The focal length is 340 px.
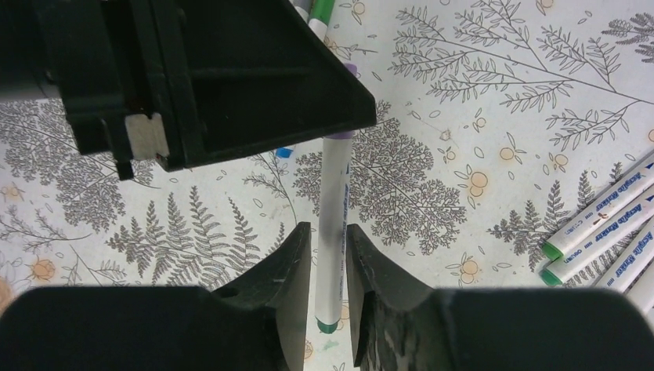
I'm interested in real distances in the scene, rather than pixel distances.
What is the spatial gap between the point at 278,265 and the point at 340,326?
0.17 metres

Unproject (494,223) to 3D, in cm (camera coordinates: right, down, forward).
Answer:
(11.2, 2.5, 22.4)

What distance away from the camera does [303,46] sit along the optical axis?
0.12 meters

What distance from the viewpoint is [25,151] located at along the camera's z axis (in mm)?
270

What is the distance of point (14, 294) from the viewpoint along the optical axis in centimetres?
28.3

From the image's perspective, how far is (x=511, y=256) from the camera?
224mm

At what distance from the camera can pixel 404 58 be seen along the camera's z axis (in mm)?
224

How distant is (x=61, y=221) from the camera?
0.27 meters

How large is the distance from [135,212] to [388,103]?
20.6 cm

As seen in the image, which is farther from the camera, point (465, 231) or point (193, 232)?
point (193, 232)

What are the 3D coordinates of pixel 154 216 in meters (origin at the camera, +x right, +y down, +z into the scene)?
(-0.132, 0.023, 0.259)

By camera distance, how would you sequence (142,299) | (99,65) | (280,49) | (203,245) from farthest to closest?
(203,245) > (280,49) > (99,65) > (142,299)

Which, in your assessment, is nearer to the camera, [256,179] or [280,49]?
[280,49]

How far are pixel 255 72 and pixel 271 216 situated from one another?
0.15 m

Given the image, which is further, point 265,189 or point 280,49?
point 265,189

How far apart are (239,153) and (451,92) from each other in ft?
0.56

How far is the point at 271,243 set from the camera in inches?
9.73

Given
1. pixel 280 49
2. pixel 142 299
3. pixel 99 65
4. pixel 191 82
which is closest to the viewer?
pixel 142 299

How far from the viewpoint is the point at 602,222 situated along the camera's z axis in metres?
0.20

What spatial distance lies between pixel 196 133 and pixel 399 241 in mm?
176

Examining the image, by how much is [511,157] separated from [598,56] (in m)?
0.08

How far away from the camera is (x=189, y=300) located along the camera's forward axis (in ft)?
0.11

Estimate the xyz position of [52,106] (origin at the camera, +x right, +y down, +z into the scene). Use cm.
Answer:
(-21.3, -6.2, 26.3)
